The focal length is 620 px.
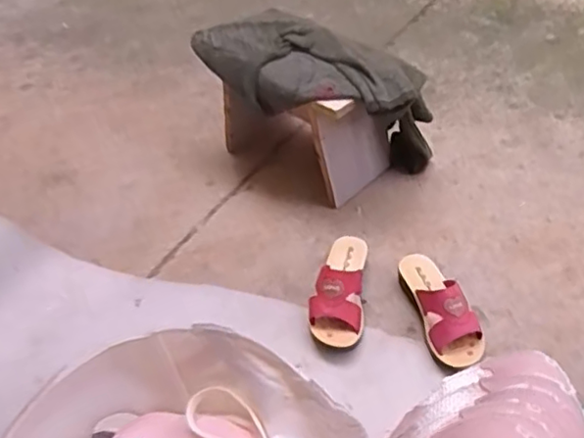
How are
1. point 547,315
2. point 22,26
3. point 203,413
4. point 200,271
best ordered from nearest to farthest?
1. point 203,413
2. point 547,315
3. point 200,271
4. point 22,26

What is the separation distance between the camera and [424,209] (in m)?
1.169

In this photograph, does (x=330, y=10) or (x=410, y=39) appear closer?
(x=410, y=39)

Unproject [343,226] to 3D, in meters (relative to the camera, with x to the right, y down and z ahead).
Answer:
(0.097, 0.017, 1.147)

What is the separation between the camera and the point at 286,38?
3.782 feet

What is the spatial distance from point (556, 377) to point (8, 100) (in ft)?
4.712

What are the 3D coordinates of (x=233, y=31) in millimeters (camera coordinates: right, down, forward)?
(-103, -336, 1197)

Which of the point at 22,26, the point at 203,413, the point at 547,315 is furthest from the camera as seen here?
the point at 22,26

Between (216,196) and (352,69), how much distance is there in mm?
365

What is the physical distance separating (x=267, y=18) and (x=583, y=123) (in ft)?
2.293

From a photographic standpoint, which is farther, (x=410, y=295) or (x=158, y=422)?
(x=410, y=295)

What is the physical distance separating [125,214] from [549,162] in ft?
2.775

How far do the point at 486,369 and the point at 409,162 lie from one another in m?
0.824

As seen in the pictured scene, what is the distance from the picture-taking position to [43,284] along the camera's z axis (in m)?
1.087

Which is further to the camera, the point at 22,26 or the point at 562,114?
the point at 22,26

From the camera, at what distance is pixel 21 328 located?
1.054 m

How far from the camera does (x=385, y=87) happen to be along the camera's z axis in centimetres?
106.4

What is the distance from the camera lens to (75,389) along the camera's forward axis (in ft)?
1.385

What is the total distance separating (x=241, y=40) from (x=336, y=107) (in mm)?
249

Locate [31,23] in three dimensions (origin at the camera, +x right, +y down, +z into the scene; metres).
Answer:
(-0.691, -0.515, 1.803)

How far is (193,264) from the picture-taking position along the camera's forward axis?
3.661ft

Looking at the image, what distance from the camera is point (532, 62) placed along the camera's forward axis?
1.535 metres

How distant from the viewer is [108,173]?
132.1cm
